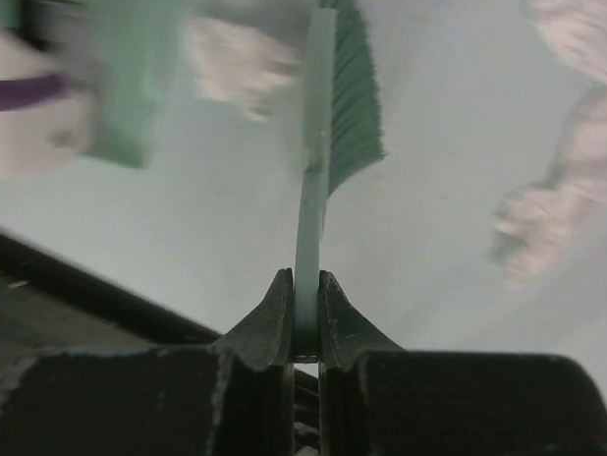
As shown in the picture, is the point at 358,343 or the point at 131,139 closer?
the point at 358,343

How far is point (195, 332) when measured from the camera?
0.346 metres

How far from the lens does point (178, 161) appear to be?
0.865 ft

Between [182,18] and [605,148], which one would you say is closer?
[182,18]

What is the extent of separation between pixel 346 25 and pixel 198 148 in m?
0.120

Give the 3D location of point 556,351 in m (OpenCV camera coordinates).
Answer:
(0.246, 0.120, 0.363)

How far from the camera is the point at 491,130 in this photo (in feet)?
0.830

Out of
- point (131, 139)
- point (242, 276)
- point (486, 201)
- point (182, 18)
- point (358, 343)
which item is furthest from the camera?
point (242, 276)

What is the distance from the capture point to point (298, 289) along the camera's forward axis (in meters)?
0.118

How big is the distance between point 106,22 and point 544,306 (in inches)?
15.46

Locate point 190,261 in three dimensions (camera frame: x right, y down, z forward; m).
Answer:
(-0.090, 0.027, 0.306)

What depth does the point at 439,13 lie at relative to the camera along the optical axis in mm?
219

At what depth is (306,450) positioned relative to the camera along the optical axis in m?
0.424

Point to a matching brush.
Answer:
(311,192)

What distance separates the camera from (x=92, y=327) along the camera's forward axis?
13.31 inches

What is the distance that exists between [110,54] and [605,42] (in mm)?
296

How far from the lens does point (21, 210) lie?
0.928 feet

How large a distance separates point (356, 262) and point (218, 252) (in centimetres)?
10.9
